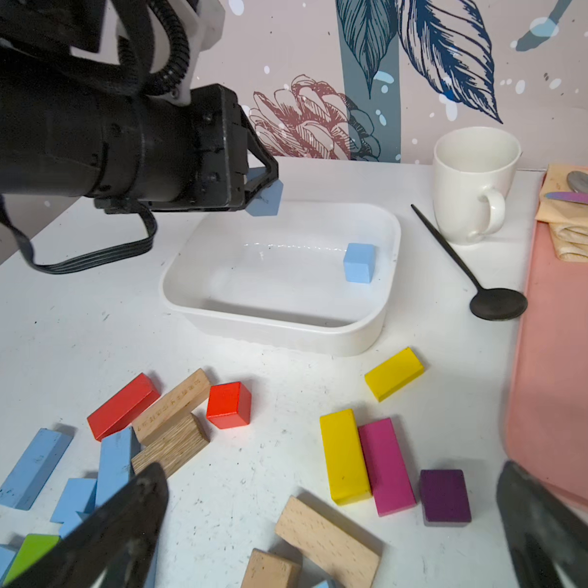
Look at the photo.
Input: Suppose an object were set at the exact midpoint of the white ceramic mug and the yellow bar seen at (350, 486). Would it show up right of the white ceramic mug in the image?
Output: no
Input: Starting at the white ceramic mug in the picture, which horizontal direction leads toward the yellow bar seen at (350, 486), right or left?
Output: left
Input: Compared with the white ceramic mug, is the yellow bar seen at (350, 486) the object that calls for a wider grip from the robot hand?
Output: no
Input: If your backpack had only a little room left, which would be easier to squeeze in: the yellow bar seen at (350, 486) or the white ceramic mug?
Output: the yellow bar
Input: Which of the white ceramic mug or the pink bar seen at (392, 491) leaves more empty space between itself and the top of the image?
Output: the pink bar
